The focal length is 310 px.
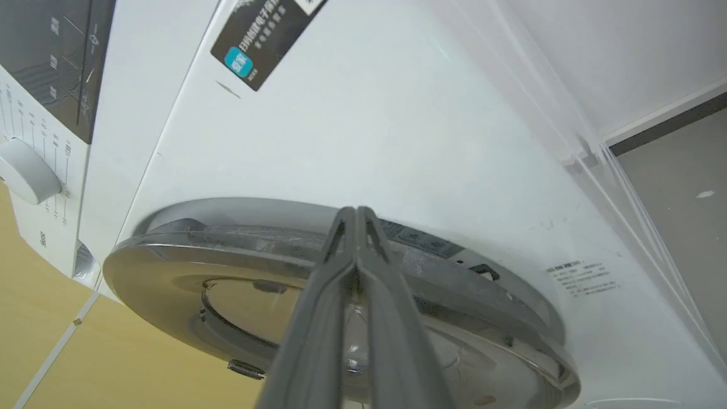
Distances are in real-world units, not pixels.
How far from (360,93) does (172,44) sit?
93 millimetres

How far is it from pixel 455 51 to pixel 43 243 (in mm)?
574

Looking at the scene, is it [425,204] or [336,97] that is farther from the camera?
[425,204]

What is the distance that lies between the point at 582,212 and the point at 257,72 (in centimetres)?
17.8

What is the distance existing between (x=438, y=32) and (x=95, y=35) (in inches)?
6.61

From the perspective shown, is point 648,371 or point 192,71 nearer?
point 192,71

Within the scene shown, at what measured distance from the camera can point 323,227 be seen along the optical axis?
213 mm

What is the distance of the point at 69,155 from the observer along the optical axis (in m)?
0.224

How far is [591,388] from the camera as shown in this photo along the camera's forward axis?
39.0cm

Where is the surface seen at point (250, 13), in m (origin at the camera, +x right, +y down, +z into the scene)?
(-0.046, -0.078, 0.121)

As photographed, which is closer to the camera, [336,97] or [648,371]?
[336,97]

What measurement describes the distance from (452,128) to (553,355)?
0.170 m

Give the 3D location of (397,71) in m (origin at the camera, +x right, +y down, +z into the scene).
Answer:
(0.014, -0.055, 0.125)

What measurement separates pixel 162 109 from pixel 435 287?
0.598 feet

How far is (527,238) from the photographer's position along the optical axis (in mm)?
187

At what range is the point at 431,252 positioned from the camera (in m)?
0.210

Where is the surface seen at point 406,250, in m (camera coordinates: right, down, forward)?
(0.026, 0.028, 0.192)

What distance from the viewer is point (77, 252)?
15.02 inches

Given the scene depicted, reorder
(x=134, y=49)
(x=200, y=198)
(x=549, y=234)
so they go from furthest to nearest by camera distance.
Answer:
(x=200, y=198) → (x=549, y=234) → (x=134, y=49)

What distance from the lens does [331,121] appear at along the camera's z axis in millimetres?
150

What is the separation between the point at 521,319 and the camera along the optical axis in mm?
189

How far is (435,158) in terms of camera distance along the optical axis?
15.4 cm

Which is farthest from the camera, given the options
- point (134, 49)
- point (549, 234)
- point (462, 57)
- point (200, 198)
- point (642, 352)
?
point (642, 352)
